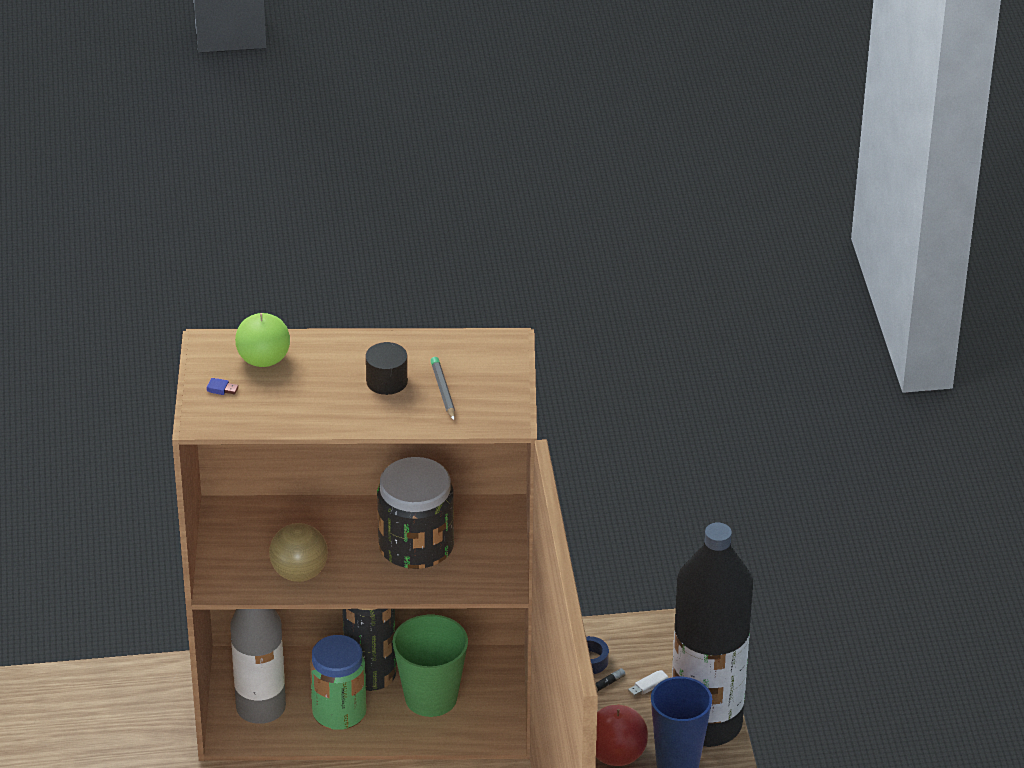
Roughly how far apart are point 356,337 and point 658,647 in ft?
2.04

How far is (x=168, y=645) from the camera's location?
4.90m

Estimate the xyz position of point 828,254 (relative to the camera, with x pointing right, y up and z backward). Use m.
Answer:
(0.544, 0.222, -5.628)

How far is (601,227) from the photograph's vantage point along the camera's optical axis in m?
5.68

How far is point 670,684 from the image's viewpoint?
383.9 centimetres

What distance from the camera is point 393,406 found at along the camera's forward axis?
3.60 m

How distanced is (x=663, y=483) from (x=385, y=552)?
1.47 m

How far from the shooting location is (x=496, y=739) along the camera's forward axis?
3.91 metres

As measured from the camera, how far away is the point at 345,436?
356.0 cm

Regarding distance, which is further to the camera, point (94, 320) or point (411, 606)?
point (94, 320)

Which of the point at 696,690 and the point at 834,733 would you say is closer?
the point at 696,690

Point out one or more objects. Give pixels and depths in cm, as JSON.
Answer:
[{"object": "ball", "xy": [298, 552], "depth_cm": 370.3}, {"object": "jar", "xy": [415, 513], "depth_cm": 370.6}]

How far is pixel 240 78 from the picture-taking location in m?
6.01

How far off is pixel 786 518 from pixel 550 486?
167.1cm

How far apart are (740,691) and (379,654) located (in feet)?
1.42

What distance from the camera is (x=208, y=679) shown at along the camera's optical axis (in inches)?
155.63

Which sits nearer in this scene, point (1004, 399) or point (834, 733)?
point (834, 733)

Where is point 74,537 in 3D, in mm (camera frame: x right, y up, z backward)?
(-678, -238, -5080)
